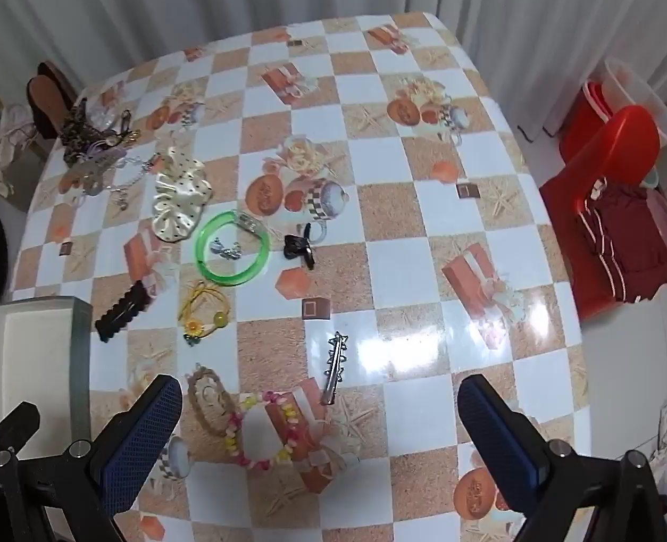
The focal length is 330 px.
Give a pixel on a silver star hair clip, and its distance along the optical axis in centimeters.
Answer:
[335,367], 27.6 centimeters

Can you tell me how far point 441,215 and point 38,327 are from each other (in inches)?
20.00

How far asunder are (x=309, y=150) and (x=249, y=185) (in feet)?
0.259

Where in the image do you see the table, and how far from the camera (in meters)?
[434, 252], 0.307 meters

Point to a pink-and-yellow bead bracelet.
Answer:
(264,428)

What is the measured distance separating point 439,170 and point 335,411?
271mm

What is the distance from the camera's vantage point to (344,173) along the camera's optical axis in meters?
0.343

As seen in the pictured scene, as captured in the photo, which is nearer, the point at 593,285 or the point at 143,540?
the point at 143,540

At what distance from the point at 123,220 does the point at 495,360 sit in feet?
1.443

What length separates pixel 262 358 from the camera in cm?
28.0

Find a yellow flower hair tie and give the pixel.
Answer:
(202,314)

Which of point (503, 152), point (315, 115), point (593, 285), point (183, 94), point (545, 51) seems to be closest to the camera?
point (503, 152)

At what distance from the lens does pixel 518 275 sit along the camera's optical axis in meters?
0.291

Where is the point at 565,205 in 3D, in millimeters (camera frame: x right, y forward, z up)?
(588, 664, 171)

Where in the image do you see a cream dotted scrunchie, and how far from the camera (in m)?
(178,199), 0.302 m

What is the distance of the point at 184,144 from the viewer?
37.5 cm

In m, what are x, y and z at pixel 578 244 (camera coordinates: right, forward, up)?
(0.595, 0.631, 0.070)

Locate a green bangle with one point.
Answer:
[233,248]

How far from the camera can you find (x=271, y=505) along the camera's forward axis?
0.233 m

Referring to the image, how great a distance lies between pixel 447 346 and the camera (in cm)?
27.7

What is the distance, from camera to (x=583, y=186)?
23.61 inches

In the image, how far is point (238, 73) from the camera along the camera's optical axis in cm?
42.3
